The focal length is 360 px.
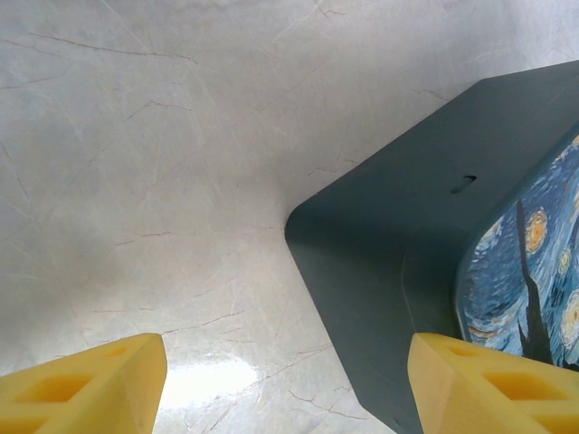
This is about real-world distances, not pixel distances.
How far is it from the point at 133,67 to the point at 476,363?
0.118 m

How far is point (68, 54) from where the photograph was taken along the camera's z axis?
3.78 inches

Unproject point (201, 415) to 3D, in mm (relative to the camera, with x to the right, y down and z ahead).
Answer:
(-31, 75, 133)

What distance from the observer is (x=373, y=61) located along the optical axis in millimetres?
158

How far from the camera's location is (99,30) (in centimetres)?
9.9

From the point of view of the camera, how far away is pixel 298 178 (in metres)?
0.143

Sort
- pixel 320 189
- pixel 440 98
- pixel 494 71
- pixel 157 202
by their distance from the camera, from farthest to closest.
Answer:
pixel 494 71
pixel 440 98
pixel 320 189
pixel 157 202

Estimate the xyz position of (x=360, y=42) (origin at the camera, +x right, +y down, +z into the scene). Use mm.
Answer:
(33, -76, 152)

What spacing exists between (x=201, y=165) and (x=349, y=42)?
0.084m

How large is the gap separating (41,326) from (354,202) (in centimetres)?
10.3

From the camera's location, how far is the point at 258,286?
0.140 meters

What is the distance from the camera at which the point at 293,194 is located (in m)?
0.143

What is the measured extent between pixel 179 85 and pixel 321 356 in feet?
0.423

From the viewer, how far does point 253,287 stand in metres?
0.139

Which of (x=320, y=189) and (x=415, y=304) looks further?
(x=320, y=189)

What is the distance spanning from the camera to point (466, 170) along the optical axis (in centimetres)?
11.1

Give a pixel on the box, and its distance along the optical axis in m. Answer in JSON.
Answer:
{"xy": [398, 271], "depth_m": 0.094}

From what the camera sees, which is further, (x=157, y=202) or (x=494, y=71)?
(x=494, y=71)
